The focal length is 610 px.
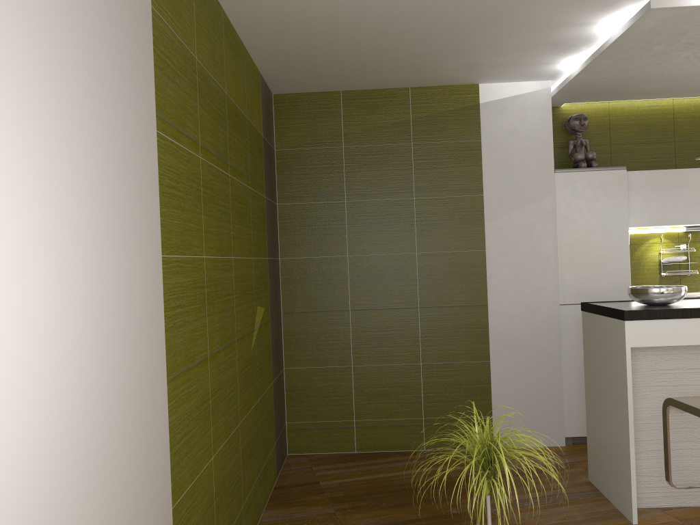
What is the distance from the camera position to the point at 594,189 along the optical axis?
4548mm

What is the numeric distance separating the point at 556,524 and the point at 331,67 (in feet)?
10.1

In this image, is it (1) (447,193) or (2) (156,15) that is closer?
(2) (156,15)

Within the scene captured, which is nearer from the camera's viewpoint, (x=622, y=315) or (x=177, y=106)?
(x=177, y=106)

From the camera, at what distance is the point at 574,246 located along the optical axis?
179 inches

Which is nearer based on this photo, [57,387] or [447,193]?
[57,387]

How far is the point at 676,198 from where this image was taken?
4657 mm

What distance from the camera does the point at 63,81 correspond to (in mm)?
1394

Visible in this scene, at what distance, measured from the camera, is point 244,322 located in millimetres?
3257

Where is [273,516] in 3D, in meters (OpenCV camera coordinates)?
(-0.44, 1.47, 3.50)

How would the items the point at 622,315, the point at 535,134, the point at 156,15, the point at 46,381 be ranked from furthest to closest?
the point at 535,134 → the point at 622,315 → the point at 156,15 → the point at 46,381

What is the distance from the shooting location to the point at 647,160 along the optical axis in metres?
4.99

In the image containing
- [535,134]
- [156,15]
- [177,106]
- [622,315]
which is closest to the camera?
[156,15]

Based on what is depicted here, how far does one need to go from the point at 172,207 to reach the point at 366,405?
2876 mm

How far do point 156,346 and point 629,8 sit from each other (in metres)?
2.99

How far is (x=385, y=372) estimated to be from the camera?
4.60 meters

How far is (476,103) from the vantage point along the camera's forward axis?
4.57m

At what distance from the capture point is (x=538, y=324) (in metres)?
4.56

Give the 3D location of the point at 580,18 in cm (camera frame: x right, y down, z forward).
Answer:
(128, -136, 338)

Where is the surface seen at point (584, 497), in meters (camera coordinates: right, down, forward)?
(1.38, 1.39, 3.58)

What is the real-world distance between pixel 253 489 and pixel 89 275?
221 cm

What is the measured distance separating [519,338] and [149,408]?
332cm

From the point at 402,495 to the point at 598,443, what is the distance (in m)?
1.23
